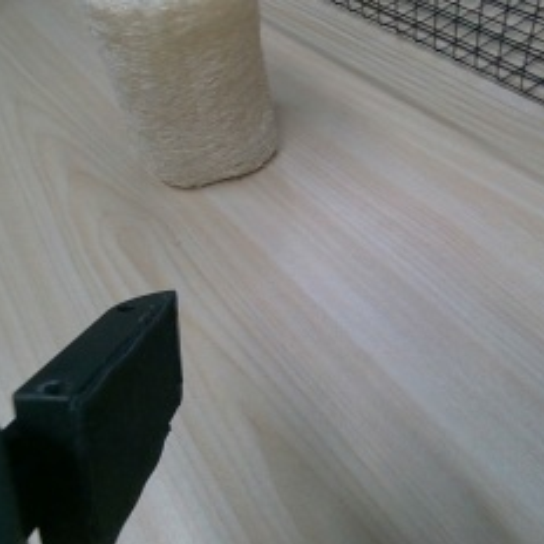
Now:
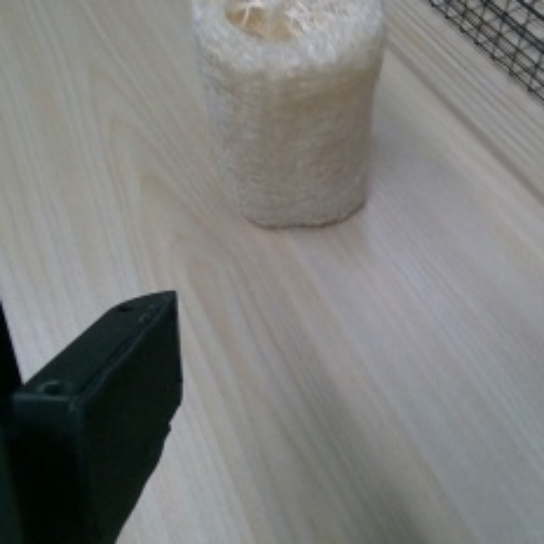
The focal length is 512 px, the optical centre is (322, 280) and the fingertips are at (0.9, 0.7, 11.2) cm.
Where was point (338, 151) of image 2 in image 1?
[235, 94]
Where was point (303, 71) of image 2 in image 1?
[176, 4]
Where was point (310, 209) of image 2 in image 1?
[223, 159]
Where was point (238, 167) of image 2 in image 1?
[146, 127]
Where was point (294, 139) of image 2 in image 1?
[187, 81]
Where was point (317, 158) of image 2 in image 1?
[216, 101]
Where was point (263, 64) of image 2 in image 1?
[138, 2]
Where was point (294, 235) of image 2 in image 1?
[215, 190]
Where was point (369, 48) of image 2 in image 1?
out of view
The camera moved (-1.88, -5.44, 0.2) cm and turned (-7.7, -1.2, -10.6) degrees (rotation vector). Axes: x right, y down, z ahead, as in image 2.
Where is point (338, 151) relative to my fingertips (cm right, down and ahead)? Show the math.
In image 1: (235, 94)
Lens distortion: small
Corrected for the turn = (235, 94) rotated by (7.7, 1.2, 10.6) degrees = (285, 0)
Parallax in y = 0 − 151 = -151 px
Pixels from centre = 0 − 280 = -280 px
Depth = (focal length × move down − pixels from centre × move ahead) / parallax = (512 × (-5.44) − (-280) × 0.2) / (-151) = (-2785.28 − (-56)) / (-151) = -2729.28 / (-151) = 18.1 cm
Right of the camera = (x − centre x) × depth / focal length = (338 − 322) × 18.1 / 512 = 0.6 cm
Down from the camera = (y − centre y) × depth / focal length = (151 − 280) × 18.1 / 512 = -4.6 cm
Offset = (right, down, depth) − fingertips = (0.6, -4.6, 18.1) − (0.9, 0.7, 11.2) = (-0.3, -5.3, 6.9) cm
Would closing now pinch that exact spot? no
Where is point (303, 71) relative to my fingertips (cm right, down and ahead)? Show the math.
In image 1: (176, 4)
Lens distortion: small
Corrected for the turn = (176, 4) rotated by (7.7, 1.2, 10.6) degrees = (239, -114)
Parallax in y = -114 − 71 = -185 px
Pixels from centre = -114 − 280 = -394 px
Depth = (focal length × move down − pixels from centre × move ahead) / parallax = (512 × (-5.44) − (-394) × 0.2) / (-185) = (-2785.28 − (-78.8)) / (-185) = -2706.48 / (-185) = 14.6 cm
Right of the camera = (x − centre x) × depth / focal length = (303 − 322) × 14.6 / 512 = -0.5 cm
Down from the camera = (y − centre y) × depth / focal length = (71 − 280) × 14.6 / 512 = -6.0 cm
Offset = (right, down, depth) − fingertips = (-0.5, -6.0, 14.6) − (0.9, 0.7, 11.2) = (-1.4, -6.7, 3.4) cm
Would closing now pinch that exact spot? no
